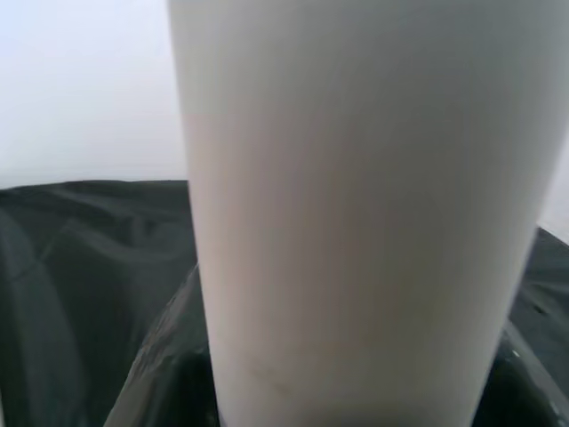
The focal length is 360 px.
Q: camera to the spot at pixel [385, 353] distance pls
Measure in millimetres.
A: 56 mm.
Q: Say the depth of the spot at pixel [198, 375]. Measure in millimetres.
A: 60 mm.
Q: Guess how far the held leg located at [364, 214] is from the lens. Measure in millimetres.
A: 48 mm.
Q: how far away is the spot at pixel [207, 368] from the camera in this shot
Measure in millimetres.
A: 61 mm.
